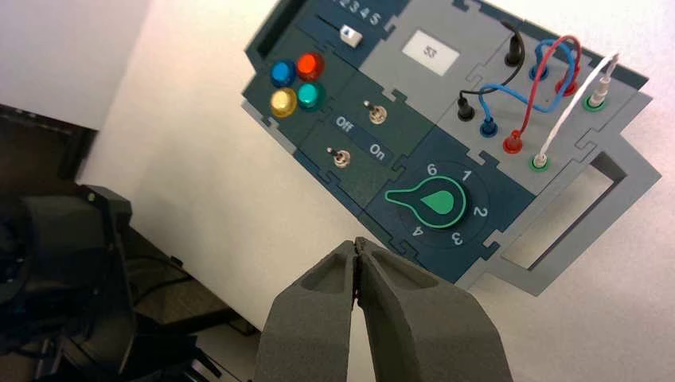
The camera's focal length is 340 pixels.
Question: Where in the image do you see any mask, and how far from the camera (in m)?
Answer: I can't tell, because I don't see any mask.

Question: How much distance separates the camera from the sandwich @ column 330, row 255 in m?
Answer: I'd need a view that shows the sandwich, and this one doesn't.

Question: Give the pixel coordinates of a knob.
Answer: column 431, row 203

